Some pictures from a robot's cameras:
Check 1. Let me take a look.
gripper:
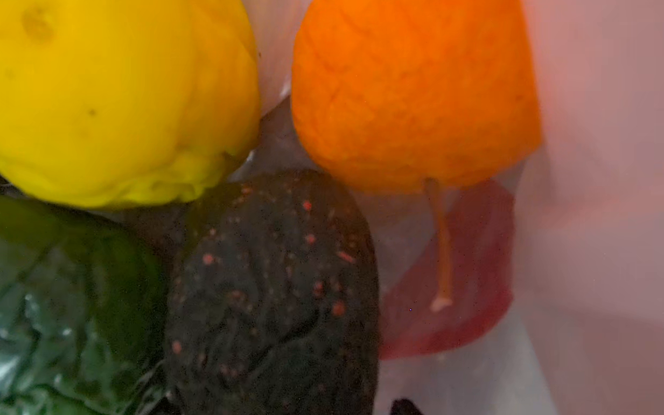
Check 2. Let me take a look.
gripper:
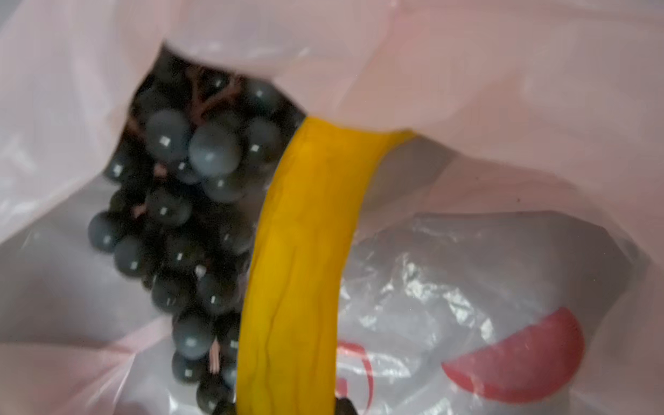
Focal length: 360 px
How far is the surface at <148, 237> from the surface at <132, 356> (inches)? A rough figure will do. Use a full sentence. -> As the crow flies, the surface at <148, 237> to the surface at <132, 356> is 3 inches.
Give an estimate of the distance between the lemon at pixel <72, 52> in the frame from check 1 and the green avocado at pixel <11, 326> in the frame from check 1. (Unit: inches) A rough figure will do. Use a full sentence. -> The lemon at pixel <72, 52> in the frame from check 1 and the green avocado at pixel <11, 326> in the frame from check 1 sit about 2 inches from each other.
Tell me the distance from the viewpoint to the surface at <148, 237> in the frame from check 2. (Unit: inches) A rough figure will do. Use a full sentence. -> The estimated depth of the surface at <148, 237> in the frame from check 2 from the camera is 5 inches.
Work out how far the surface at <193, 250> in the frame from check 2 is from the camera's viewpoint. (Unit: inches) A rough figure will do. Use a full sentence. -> The camera sees the surface at <193, 250> in the frame from check 2 at a depth of 5 inches.
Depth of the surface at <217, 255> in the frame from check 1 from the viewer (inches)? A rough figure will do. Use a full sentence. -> The depth of the surface at <217, 255> in the frame from check 1 is 3 inches.
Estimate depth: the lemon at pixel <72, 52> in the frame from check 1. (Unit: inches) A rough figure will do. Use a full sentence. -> The z-distance from the camera to the lemon at pixel <72, 52> in the frame from check 1 is 2 inches.
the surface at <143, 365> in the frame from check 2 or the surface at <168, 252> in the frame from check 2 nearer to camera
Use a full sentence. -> Of the surface at <143, 365> in the frame from check 2 and the surface at <168, 252> in the frame from check 2, nearest the camera position is the surface at <168, 252> in the frame from check 2.
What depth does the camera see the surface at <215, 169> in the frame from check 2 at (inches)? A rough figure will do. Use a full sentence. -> The camera sees the surface at <215, 169> in the frame from check 2 at a depth of 5 inches.
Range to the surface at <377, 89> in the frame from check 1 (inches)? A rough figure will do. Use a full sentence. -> The depth of the surface at <377, 89> in the frame from check 1 is 3 inches.
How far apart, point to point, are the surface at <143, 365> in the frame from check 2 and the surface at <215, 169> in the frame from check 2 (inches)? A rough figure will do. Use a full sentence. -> Measured point to point, the surface at <143, 365> in the frame from check 2 and the surface at <215, 169> in the frame from check 2 are 4 inches apart.
